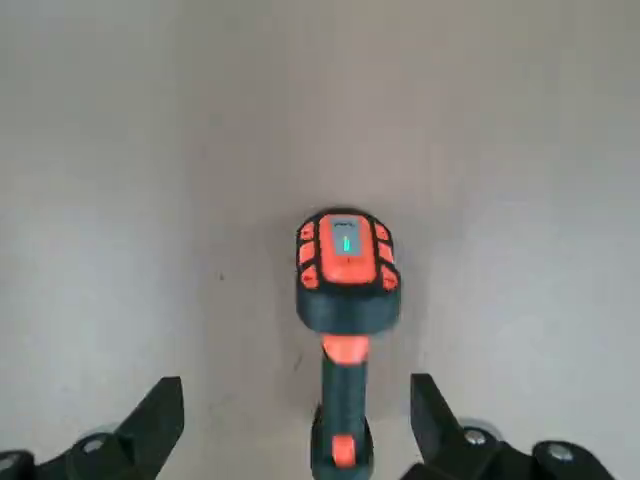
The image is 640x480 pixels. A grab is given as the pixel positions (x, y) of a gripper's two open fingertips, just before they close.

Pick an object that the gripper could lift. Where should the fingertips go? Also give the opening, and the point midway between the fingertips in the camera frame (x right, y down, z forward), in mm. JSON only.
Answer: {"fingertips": [[284, 279], [409, 280]], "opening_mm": 86, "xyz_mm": [18, 26, 268]}

